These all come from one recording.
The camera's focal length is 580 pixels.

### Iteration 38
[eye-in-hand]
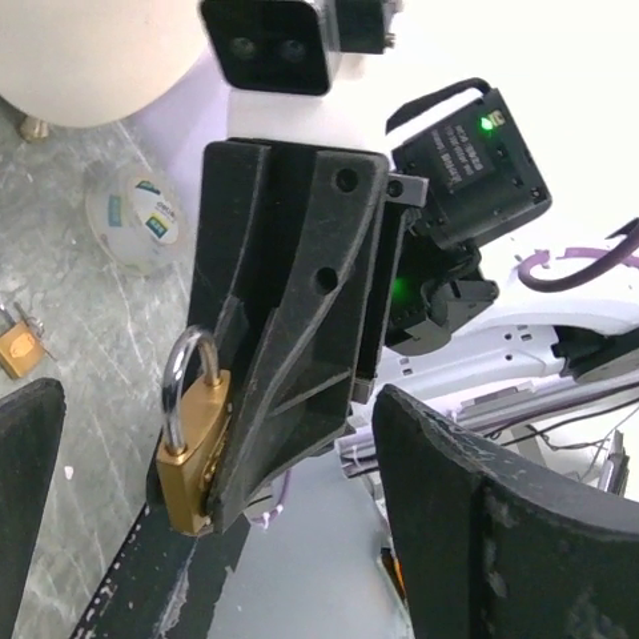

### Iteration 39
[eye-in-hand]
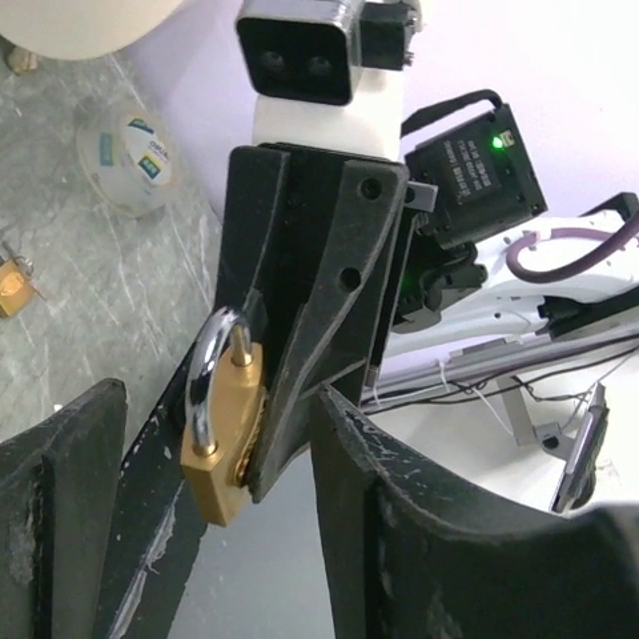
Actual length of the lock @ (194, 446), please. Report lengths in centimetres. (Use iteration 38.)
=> 5.8
